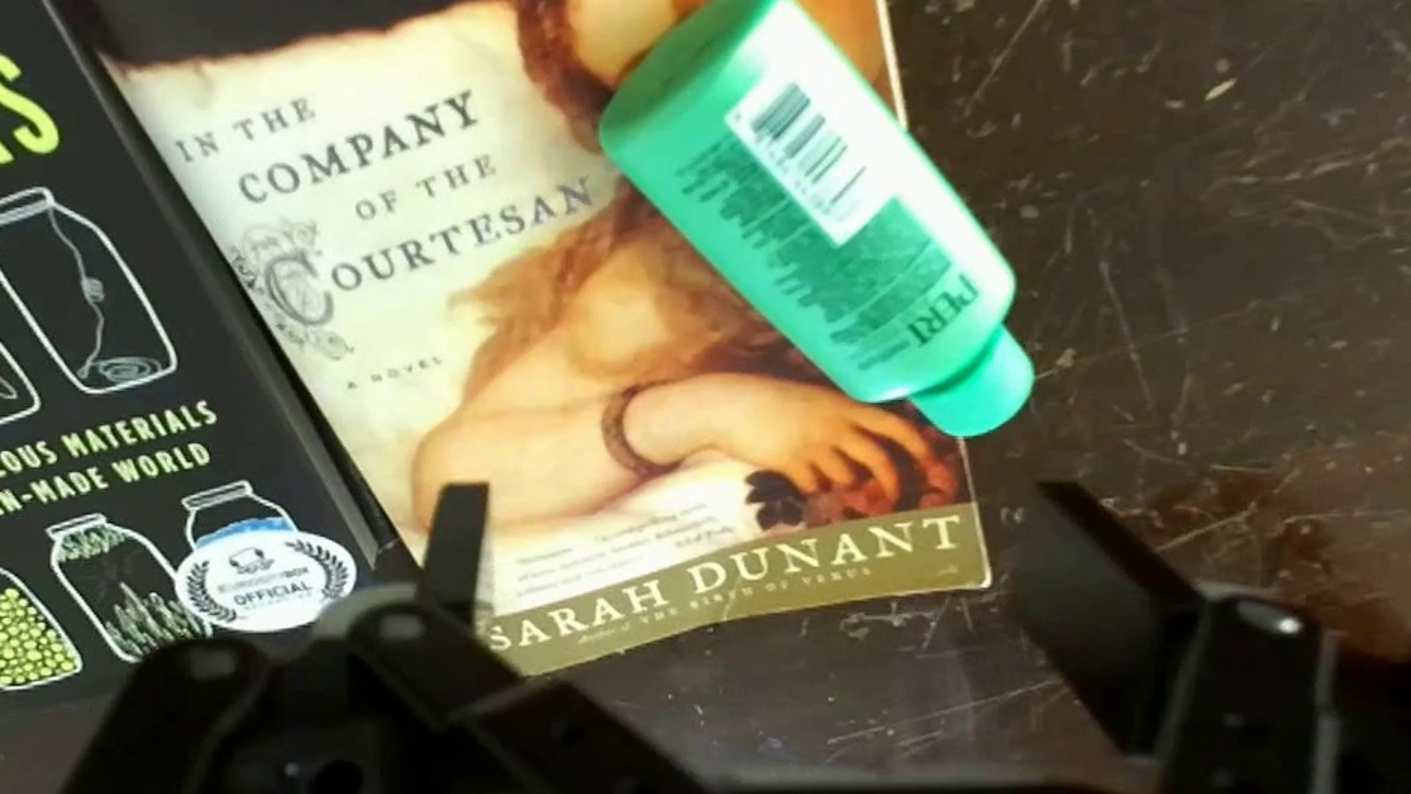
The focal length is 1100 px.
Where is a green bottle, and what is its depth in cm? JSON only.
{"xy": [752, 133], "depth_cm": 17.2}
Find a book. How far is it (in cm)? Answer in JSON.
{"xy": [364, 12], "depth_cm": 18.9}
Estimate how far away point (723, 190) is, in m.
0.178
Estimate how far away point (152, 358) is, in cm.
22.4
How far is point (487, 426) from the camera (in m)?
0.245
